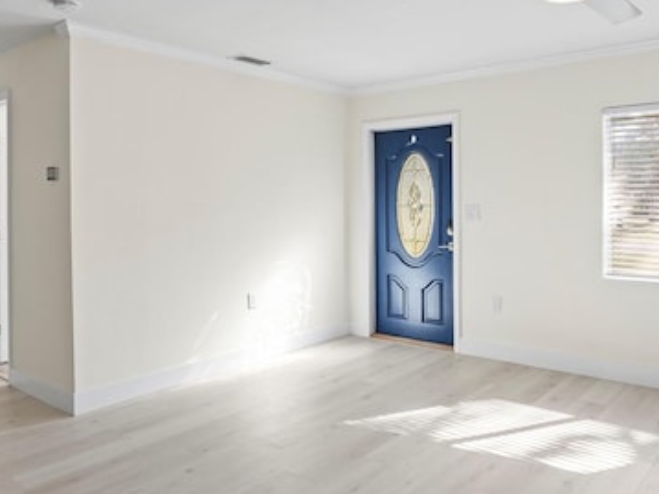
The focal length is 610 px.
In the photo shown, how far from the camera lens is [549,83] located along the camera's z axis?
15.4 feet

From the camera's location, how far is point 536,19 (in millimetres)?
3661

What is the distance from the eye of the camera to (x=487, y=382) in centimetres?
453

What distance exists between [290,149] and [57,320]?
7.90ft

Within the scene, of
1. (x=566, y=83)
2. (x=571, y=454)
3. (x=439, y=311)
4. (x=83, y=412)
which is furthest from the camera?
(x=439, y=311)

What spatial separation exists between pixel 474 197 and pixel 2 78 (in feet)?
12.5

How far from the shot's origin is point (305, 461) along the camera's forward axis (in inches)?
126

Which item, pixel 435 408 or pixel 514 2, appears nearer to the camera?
pixel 514 2

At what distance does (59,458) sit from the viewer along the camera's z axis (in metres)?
3.24

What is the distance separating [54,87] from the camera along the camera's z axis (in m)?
3.87

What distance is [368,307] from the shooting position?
600 cm

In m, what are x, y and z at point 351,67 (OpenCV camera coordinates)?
(0.18, -1.48, 4.94)

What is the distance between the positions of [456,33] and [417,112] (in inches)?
60.4

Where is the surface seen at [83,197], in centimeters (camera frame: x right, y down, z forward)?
(-157, -32, 387)

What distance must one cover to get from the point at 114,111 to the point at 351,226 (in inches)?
108

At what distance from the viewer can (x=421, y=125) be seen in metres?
5.52

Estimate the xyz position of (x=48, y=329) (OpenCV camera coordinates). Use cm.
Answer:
(-186, 54, 407)

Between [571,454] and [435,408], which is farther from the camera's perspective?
[435,408]

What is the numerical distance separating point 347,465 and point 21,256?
2.72 m

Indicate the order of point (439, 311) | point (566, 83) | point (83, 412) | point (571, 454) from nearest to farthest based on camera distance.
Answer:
1. point (571, 454)
2. point (83, 412)
3. point (566, 83)
4. point (439, 311)

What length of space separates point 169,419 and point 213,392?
0.56 meters

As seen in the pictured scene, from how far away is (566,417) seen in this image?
3808 mm

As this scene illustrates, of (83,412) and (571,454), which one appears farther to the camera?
(83,412)
